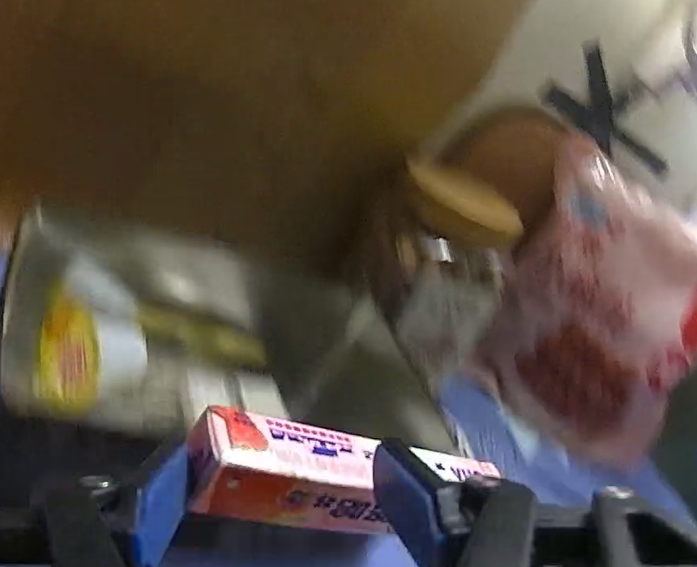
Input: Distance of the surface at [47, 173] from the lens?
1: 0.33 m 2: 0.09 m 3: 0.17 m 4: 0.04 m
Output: 1
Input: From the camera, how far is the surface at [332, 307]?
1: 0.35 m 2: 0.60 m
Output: 1
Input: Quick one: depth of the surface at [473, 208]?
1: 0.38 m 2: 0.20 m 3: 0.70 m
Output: 1
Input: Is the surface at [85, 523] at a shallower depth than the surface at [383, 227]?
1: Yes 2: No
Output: 1
